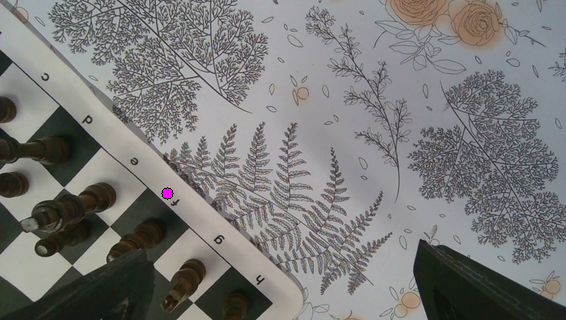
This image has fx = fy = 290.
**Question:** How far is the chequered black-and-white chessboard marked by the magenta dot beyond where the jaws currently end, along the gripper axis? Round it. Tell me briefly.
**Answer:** 8 centimetres or so.

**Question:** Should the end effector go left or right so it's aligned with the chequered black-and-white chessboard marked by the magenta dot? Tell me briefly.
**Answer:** That's left.

